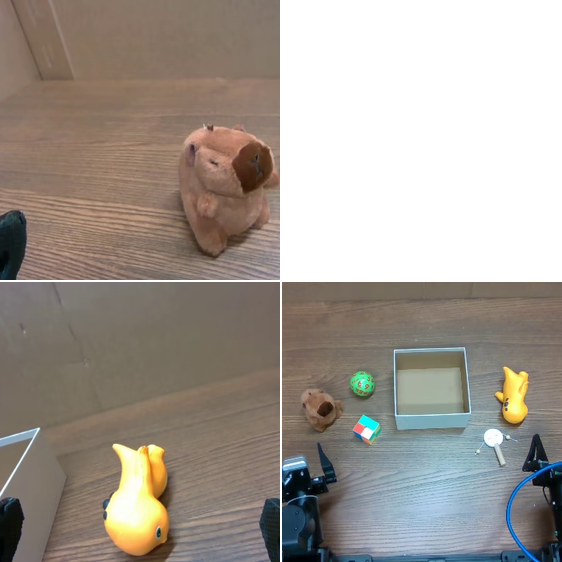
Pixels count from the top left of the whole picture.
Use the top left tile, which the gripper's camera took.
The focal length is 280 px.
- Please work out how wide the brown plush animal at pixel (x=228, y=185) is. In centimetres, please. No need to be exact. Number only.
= 9
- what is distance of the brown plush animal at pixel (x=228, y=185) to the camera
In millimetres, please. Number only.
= 214
